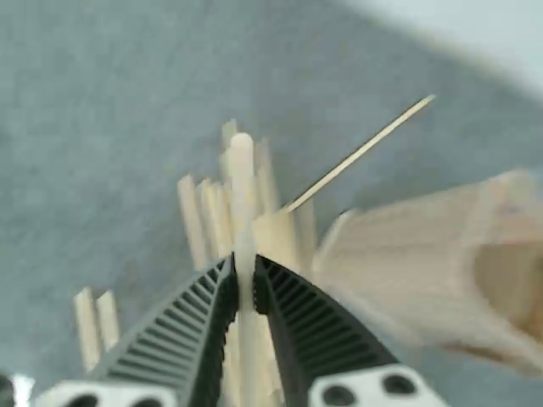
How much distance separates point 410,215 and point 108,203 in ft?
0.718

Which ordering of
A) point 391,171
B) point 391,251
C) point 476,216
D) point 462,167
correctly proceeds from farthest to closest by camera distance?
point 462,167 → point 391,171 → point 391,251 → point 476,216

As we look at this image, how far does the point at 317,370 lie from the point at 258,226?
242mm

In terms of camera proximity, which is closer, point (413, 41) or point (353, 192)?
point (353, 192)

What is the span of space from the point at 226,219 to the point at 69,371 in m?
0.153

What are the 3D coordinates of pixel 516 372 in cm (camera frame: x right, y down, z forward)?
(26.4, 18.1, 41.1)

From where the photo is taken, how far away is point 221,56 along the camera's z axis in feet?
1.083

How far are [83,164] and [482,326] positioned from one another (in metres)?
0.281

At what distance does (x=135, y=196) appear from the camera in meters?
0.293

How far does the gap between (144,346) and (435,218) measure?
0.657 ft

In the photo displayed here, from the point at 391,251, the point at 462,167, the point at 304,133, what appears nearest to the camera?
the point at 391,251

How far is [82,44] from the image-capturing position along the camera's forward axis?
29.2cm

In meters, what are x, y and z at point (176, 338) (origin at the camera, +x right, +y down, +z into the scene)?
(-0.022, 0.031, 0.088)

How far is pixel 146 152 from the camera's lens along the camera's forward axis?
300mm

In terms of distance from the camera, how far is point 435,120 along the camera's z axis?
408mm

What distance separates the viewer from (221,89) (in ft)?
1.072

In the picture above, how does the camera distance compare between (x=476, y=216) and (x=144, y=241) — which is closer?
(x=476, y=216)

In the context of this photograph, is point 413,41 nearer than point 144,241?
No

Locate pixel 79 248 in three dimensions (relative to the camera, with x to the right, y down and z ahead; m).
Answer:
(-0.137, 0.032, 0.275)

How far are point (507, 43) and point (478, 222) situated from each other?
0.980 feet

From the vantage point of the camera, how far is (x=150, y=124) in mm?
303

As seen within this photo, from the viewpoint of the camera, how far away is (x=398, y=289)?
244mm

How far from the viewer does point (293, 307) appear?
0.101 metres
